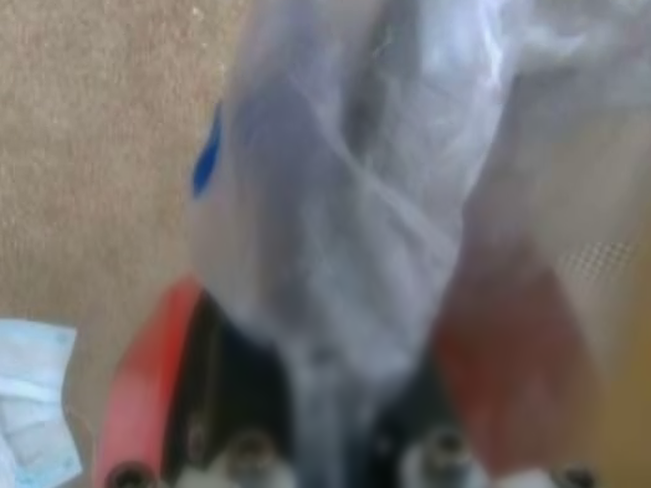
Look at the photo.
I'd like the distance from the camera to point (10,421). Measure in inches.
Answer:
15.2 inches
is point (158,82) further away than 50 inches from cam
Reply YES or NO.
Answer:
NO
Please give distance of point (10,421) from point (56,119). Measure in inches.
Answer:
6.9 inches
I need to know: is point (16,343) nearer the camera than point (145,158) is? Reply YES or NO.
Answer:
YES
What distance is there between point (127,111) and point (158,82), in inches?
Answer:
1.3 inches
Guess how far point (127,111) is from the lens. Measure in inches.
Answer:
18.8 inches
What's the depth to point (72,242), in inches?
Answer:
17.2 inches
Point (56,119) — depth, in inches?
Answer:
17.8 inches
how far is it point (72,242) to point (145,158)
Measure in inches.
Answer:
3.1 inches
